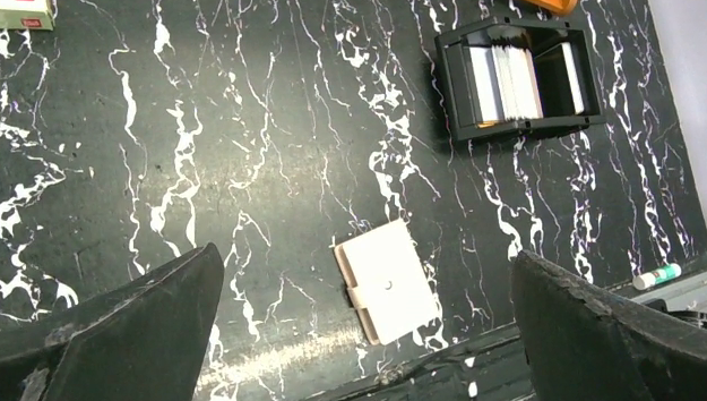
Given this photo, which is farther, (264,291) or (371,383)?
(371,383)

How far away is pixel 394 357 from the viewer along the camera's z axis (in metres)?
0.486

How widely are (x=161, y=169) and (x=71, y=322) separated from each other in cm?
35.6

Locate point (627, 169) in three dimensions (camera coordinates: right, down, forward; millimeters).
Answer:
(381, -43, 663)

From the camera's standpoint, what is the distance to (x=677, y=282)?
2.205ft

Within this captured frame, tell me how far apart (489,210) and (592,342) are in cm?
47.6

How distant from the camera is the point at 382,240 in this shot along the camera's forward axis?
0.482 metres

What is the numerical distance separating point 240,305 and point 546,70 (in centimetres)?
44.2

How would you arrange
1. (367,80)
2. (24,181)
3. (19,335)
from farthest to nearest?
(367,80), (24,181), (19,335)

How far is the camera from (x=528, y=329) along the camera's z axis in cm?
13.2

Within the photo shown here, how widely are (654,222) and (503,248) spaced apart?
0.277 m

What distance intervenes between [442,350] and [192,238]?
27.6cm

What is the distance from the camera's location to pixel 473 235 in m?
0.544

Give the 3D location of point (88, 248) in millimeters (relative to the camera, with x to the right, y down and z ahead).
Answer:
(-210, 38, 394)

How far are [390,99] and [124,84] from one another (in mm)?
257

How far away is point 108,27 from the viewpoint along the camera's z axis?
42.3cm

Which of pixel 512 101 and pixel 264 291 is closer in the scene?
pixel 264 291

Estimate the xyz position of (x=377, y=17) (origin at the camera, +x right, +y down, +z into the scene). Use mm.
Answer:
(27, -200, 533)

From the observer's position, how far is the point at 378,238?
48.0cm

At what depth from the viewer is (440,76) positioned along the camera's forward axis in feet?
1.811

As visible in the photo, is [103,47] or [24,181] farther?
[103,47]

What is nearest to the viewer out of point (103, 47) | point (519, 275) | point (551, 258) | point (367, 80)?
point (519, 275)

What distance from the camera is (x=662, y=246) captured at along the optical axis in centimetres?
67.0
